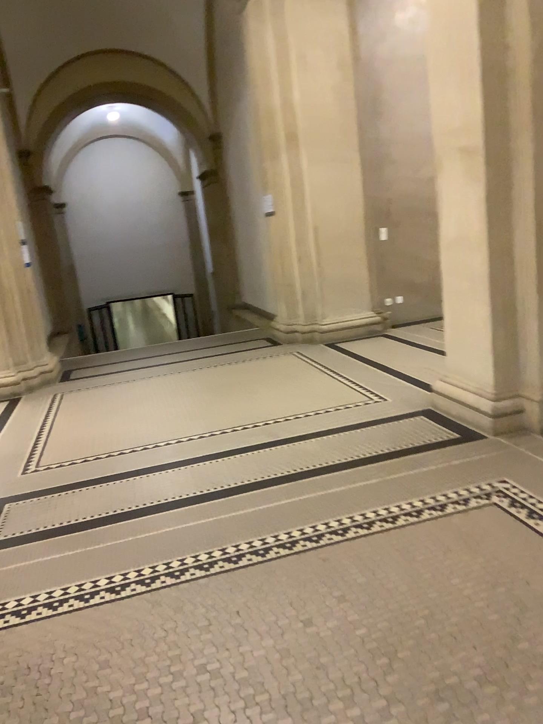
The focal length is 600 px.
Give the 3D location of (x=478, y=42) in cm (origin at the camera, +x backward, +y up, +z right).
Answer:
(-331, 172, 115)

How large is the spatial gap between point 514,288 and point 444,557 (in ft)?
5.89

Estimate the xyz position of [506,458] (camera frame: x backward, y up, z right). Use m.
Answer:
(-3.28, -0.57, 1.29)

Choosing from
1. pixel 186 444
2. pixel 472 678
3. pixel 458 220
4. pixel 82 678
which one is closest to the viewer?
pixel 472 678

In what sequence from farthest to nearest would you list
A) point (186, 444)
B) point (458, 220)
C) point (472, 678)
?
point (186, 444) > point (458, 220) > point (472, 678)

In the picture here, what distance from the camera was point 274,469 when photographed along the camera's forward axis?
11.7 ft

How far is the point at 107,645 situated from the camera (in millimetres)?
2148

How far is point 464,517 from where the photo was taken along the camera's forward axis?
273 cm

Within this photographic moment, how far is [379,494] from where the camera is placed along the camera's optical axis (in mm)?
3062

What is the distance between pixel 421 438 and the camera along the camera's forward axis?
3719mm

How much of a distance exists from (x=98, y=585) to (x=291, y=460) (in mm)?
1460

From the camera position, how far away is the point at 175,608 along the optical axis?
231cm

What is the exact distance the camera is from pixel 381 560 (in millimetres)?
2467

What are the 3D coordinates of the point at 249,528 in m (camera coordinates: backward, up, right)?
(-2.88, -0.84, -0.10)

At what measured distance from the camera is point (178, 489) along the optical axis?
136 inches

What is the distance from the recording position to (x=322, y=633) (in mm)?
2066

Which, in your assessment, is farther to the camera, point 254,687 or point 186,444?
point 186,444

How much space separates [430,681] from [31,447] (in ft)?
11.3

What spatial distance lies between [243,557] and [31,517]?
135 cm

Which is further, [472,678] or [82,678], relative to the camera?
[82,678]

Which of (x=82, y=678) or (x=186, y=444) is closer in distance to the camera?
(x=82, y=678)

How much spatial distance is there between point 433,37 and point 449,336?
73.3 inches

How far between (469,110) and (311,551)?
2.60 meters
